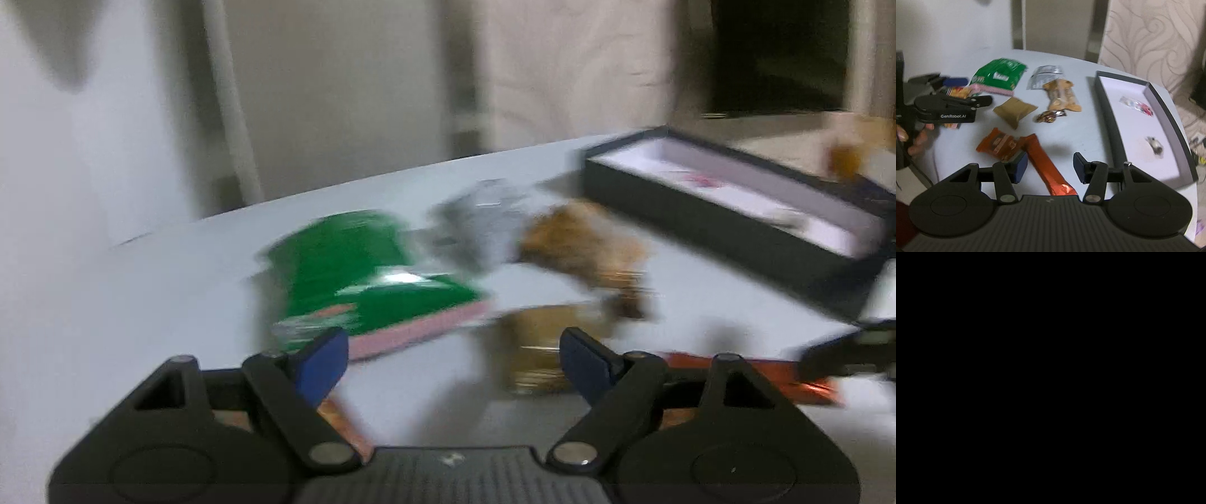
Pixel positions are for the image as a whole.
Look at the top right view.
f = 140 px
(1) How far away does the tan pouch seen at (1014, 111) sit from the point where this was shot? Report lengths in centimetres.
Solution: Depth: 25.3 cm.
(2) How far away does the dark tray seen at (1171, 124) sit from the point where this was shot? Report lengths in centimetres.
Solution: Depth: 24.5 cm.
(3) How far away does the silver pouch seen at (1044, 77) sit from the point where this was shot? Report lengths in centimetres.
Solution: Depth: 32.2 cm.
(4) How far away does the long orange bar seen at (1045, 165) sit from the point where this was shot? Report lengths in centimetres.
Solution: Depth: 20.0 cm.
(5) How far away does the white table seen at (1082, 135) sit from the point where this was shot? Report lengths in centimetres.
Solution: Depth: 25.0 cm.
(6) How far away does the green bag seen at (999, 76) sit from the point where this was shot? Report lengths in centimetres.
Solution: Depth: 28.1 cm.
